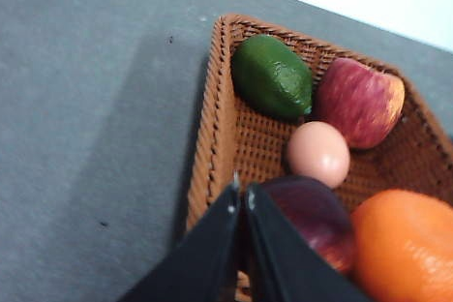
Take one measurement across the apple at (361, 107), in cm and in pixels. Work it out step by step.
Physical size ≈ 7.0 cm
Opposite edges: (316, 89), (397, 121)
Size in pixels = √((397 − 316)² + (121 − 89)²) = 87 px
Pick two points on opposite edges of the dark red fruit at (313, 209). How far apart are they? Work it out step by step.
Physical size ≈ 4.9 cm
Opposite edges: (287, 178), (352, 257)
Size in pixels = √((352 − 287)² + (257 − 178)²) = 102 px
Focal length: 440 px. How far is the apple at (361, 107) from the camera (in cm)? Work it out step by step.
Distance = focal length × physical size / size in pixels = 440 × 7.0 / 87 = 35.4 cm
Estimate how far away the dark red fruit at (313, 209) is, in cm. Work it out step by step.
Distance = focal length × physical size / size in pixels = 440 × 4.9 / 102 = 21.1 cm
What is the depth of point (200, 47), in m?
0.473
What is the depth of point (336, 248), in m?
0.211
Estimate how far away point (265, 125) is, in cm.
37.2
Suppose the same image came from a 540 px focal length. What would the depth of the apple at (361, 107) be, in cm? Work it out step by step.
Distance = focal length × physical size / size in pixels = 540 × 7.0 / 87 = 43.4 cm
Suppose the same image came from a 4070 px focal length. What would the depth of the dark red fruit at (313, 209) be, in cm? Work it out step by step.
Distance = focal length × physical size / size in pixels = 4070 × 4.9 / 102 = 195.5 cm
